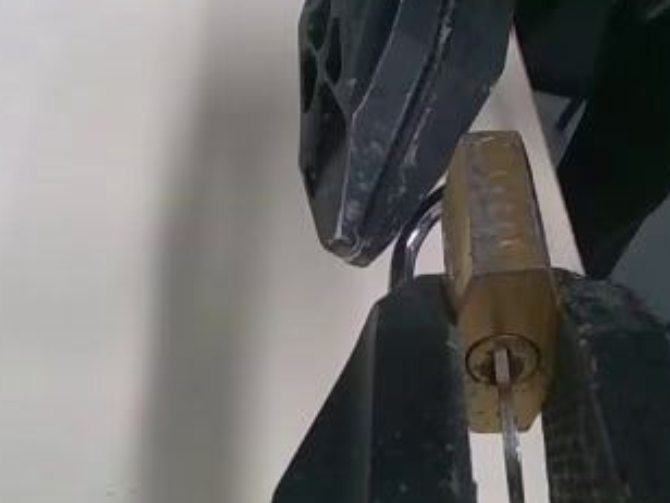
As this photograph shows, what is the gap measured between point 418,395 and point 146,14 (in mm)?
315

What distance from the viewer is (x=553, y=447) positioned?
89 mm

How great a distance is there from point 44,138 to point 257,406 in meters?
0.12

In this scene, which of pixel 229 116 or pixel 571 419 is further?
pixel 229 116

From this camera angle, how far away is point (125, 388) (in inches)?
8.87

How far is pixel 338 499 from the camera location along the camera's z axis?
6.6cm

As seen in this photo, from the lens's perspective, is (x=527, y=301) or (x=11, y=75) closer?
(x=527, y=301)

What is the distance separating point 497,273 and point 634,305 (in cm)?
1.4

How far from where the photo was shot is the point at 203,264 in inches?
10.23

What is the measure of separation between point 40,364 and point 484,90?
0.15m

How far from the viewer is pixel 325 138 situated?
126mm

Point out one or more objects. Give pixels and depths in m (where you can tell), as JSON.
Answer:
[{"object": "brass padlock", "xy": [501, 242], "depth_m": 0.086}, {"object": "key", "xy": [507, 462]}]

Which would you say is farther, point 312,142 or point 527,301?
point 312,142

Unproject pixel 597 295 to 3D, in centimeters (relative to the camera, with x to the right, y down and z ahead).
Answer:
(2.6, 0.4, 8.4)

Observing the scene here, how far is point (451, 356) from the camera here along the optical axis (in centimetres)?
7.7

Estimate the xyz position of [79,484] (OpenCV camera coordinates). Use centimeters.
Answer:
(-5.8, 5.3, 20.5)

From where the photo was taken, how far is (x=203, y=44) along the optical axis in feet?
1.13

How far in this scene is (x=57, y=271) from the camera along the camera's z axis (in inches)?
9.76
